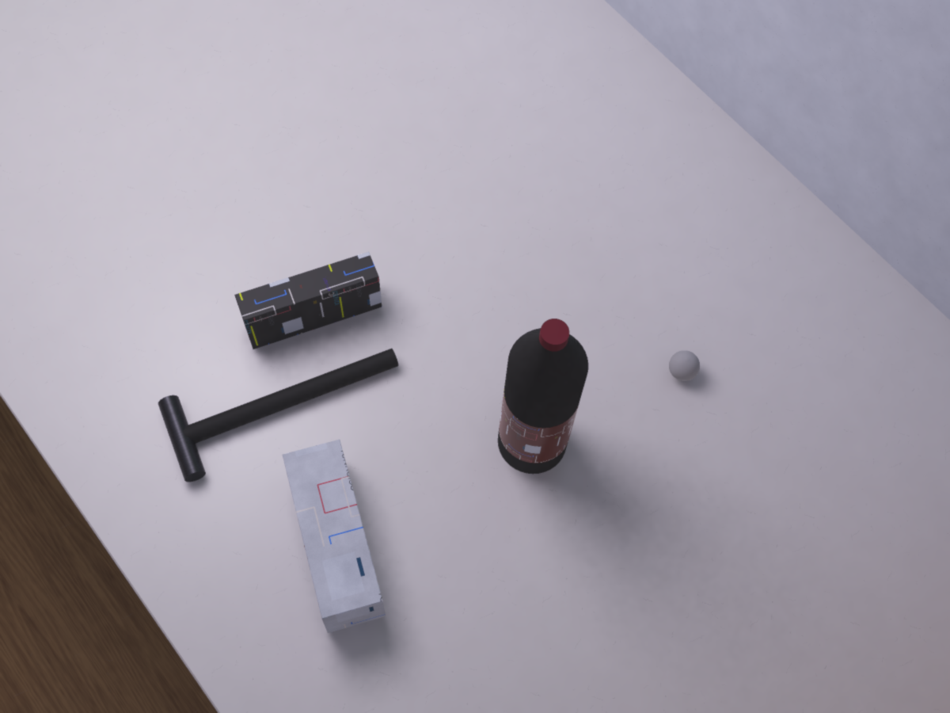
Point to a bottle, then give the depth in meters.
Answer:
(541, 397), 1.219 meters

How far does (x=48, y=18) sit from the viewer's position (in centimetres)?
171.7

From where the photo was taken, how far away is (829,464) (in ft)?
4.75

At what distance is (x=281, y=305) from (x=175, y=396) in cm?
17.7

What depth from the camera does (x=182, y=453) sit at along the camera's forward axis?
1.40 m

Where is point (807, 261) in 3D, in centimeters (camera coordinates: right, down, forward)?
(45.9, -13.2, 157.6)

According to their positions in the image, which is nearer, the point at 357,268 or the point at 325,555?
the point at 325,555

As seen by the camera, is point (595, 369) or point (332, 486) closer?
point (332, 486)

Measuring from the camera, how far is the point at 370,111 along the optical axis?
166.2cm

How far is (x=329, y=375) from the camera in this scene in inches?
57.22

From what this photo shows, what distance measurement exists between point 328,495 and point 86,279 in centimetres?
48.2

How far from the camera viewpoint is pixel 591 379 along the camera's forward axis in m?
1.49

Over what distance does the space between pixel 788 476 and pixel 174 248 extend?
0.86 meters

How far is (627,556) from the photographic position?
139.0cm

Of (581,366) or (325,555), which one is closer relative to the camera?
(581,366)

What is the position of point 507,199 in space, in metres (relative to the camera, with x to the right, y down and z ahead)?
(0.046, -0.221, 1.604)

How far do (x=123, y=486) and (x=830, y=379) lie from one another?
0.91 metres

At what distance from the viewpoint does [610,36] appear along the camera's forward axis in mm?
1735
